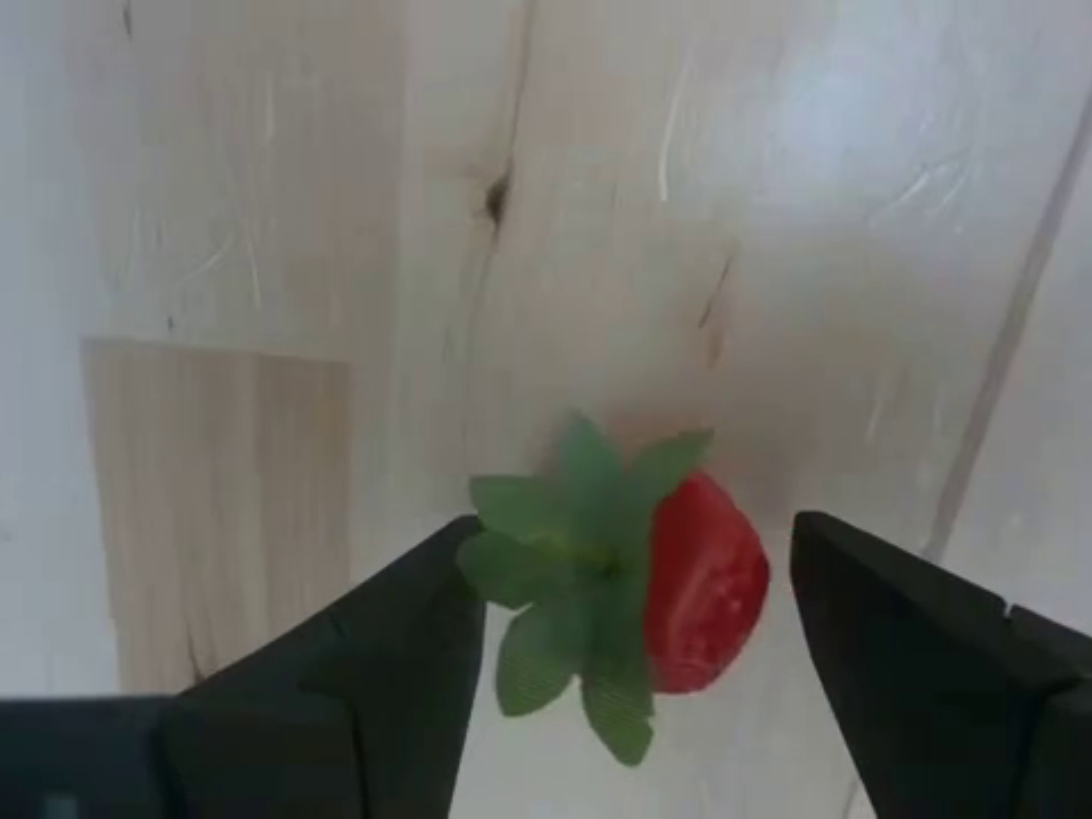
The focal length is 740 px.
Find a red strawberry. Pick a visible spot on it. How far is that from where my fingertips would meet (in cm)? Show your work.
Where the fingertips would meet: pixel (643, 540), depth ≈ 10.9 cm
Red strawberry: pixel (708, 556), depth ≈ 9.5 cm
Forward = object depth - fingertip depth = 9.5 - 10.9 = -1.4 cm
Right of the fingertips ≈ 0.7 cm
Down from the fingertips ≈ 0.0 cm
Straight-line distance = √(forward² + right² + down²) = √((-1.4)² + 0.7² + 0.0²) = 1.6 cm
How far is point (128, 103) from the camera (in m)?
0.093
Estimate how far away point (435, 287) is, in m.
0.102
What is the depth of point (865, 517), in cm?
11.7
